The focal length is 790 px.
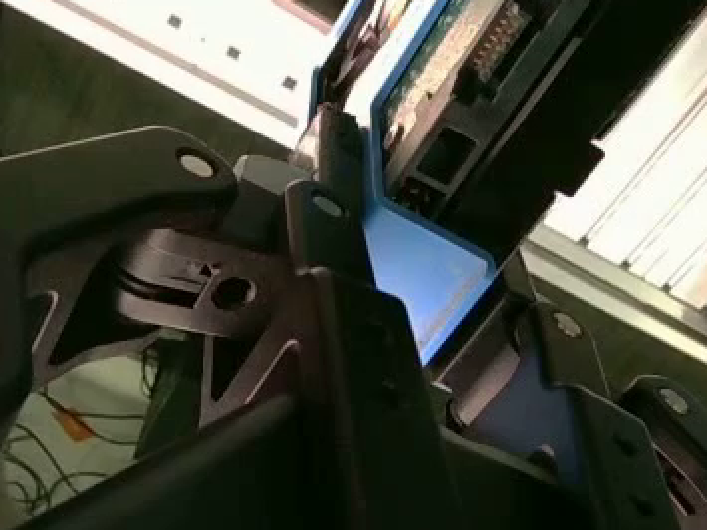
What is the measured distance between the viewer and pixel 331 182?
0.439 feet

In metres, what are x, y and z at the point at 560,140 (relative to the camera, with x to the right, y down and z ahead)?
(0.034, -0.020, 0.129)

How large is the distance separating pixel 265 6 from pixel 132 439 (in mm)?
1278

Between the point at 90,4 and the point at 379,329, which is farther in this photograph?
the point at 90,4

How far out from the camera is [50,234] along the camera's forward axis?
8.8 cm

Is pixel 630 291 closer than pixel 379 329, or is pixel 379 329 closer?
pixel 379 329

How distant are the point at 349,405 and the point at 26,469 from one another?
1739 millimetres

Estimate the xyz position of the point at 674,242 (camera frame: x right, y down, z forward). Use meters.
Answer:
(0.230, -0.016, 0.565)

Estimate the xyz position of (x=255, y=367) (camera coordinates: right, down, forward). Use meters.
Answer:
(-0.013, 0.014, 0.104)

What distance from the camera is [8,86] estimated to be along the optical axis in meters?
1.323

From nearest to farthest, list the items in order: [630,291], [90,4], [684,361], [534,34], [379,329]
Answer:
[379,329]
[534,34]
[90,4]
[630,291]
[684,361]

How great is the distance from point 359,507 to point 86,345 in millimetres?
49

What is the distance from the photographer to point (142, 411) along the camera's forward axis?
5.053 feet

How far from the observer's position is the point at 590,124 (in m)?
0.127

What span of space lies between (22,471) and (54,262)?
1734mm

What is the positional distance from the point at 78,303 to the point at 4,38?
4.416 ft

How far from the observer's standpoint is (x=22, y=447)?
1599 millimetres

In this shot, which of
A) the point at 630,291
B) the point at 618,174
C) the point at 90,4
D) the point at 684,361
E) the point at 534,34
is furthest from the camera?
the point at 684,361

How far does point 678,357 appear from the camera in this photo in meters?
1.596

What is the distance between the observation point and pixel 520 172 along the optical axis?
0.436 feet

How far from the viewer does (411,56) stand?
0.515 feet

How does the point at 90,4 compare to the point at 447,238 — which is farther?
the point at 90,4
